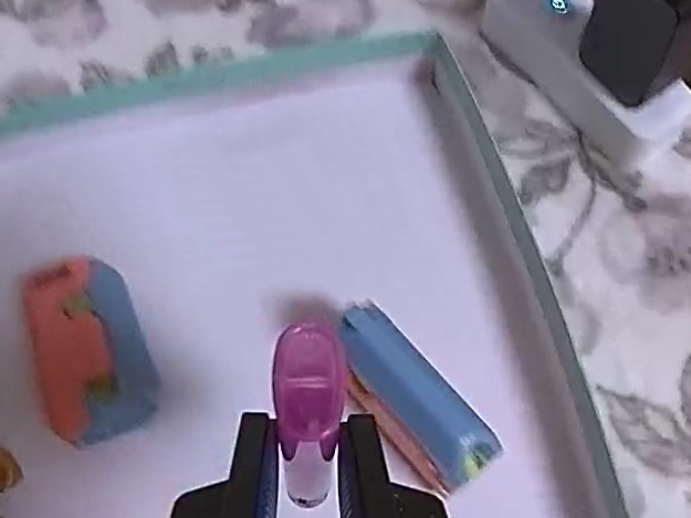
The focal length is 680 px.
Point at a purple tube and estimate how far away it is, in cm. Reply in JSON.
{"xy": [307, 355], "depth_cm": 11.0}
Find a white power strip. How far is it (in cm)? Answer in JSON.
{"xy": [535, 16], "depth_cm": 30.1}
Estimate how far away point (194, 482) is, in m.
0.232
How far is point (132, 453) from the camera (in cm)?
23.8
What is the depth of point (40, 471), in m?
0.235
